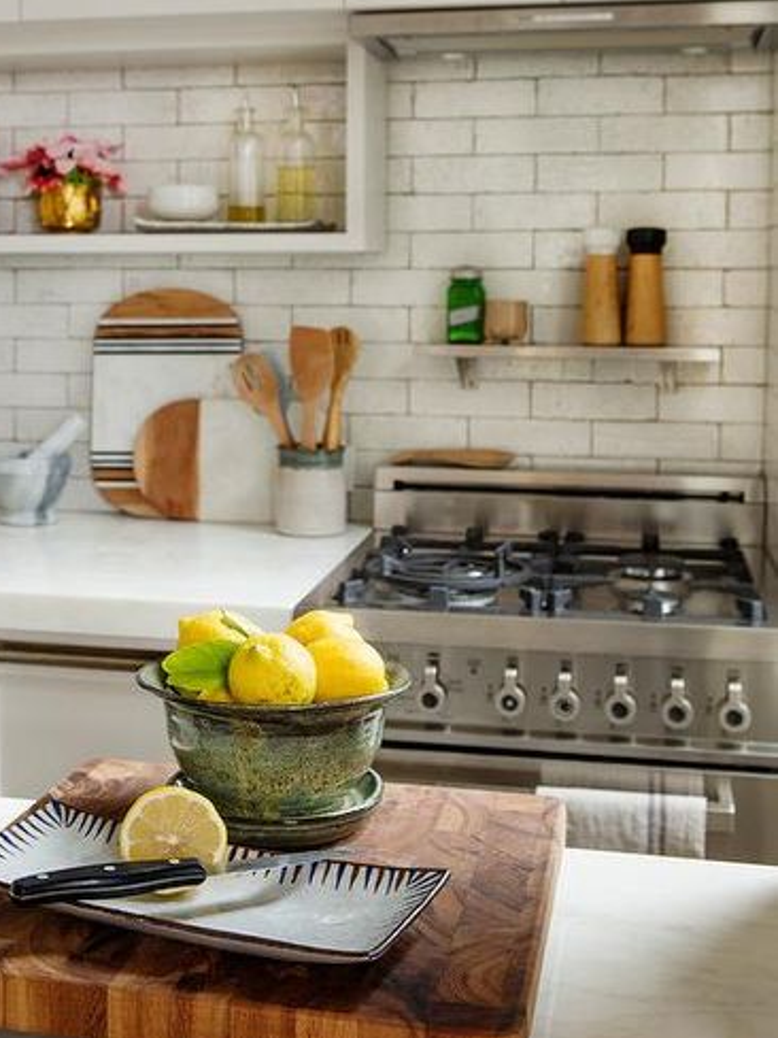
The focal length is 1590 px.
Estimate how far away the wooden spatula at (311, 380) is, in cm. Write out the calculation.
Endpoints: (311, 326), (311, 450)
Actual size ≈ 23.3 cm
Apparent size = 450 − 326 = 124 px
Depth = focal length × actual size ÷ apparent size = 1590 × 23.3 ÷ 124 = 298.8 cm
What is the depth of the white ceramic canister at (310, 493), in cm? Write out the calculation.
Endpoints: (310, 450), (310, 538)
Actual size ≈ 16.4 cm
Apparent size = 538 − 450 = 88 px
Depth = focal length × actual size ÷ apparent size = 1590 × 16.4 ÷ 88 = 296.3 cm
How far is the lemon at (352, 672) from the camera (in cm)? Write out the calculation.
Endpoints: (314, 667), (386, 667)
Actual size ≈ 5.8 cm
Apparent size = 386 − 314 = 72 px
Depth = focal length × actual size ÷ apparent size = 1590 × 5.8 ÷ 72 = 128.1 cm
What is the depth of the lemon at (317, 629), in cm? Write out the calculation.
Endpoints: (286, 633), (352, 618)
Actual size ≈ 5.7 cm
Apparent size = √((352 − 286)² + (633 − 618)²) = 68 px
Depth = focal length × actual size ÷ apparent size = 1590 × 5.7 ÷ 68 = 133.3 cm
